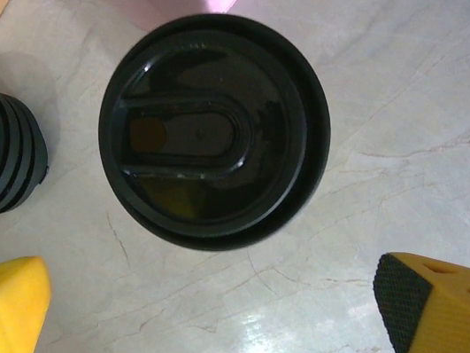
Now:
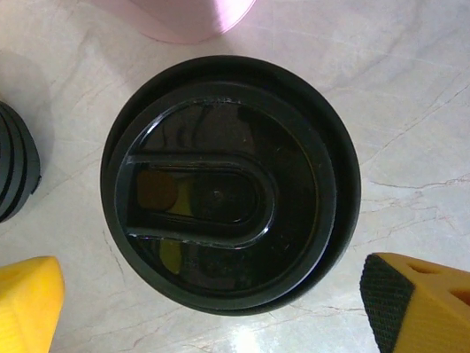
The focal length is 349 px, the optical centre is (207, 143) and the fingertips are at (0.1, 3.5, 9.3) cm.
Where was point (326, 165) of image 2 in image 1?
[293, 95]
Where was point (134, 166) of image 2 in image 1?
[126, 112]
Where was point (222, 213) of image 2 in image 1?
[205, 148]
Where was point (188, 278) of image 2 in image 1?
[178, 211]
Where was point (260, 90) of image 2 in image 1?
[234, 36]
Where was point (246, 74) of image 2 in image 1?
[223, 26]
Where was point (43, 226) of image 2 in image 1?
[51, 214]
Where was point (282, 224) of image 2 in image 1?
[258, 154]
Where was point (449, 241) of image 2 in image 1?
[438, 207]
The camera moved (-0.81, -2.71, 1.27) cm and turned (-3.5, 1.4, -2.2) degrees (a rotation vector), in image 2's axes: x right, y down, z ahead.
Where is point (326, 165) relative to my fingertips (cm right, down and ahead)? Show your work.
In image 1: (293, 95)
Lens distortion: small
Without the rotation = (293, 95) rotated by (3.5, -1.4, 2.2) degrees = (287, 77)
Disparity in y = 77 − 165 = -88 px
Pixels from centre = 77 − 143 = -66 px
Depth = (focal length × move down − pixels from centre × move ahead) / disparity = (349 × (-2.71) − (-66) × 1.27) / (-88) = (-945.79 − (-83.82)) / (-88) = -861.97 / (-88) = 9.8 cm
Right of the camera = (x − centre x) × depth / focal length = (326 − 207) × 9.8 / 349 = 3.3 cm
Down from the camera = (y − centre y) × depth / focal length = (165 − 143) × 9.8 / 349 = 0.6 cm
Offset = (right, down, depth) − fingertips = (3.3, 0.6, 9.8) − (0.1, 3.5, 9.3) = (3.2, -2.9, 0.5) cm
Is that point where the fingertips would close? no
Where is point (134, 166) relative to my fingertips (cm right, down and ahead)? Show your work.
In image 1: (126, 112)
Lens distortion: small
Without the rotation = (126, 112) rotated by (3.5, -1.4, 2.2) degrees = (118, 87)
Disparity in y = 87 − 166 = -79 px
Pixels from centre = 87 − 143 = -56 px
Depth = (focal length × move down − pixels from centre × move ahead) / disparity = (349 × (-2.71) − (-56) × 1.27) / (-79) = (-945.79 − (-71.12)) / (-79) = -874.67 / (-79) = 11.1 cm
Right of the camera = (x − centre x) × depth / focal length = (134 − 207) × 11.1 / 349 = -2.3 cm
Down from the camera = (y − centre y) × depth / focal length = (166 − 143) × 11.1 / 349 = 0.7 cm
Offset = (right, down, depth) − fingertips = (-2.3, 0.7, 11.1) − (0.1, 3.5, 9.3) = (-2.4, -2.8, 1.8) cm
Is that point where the fingertips would close? no
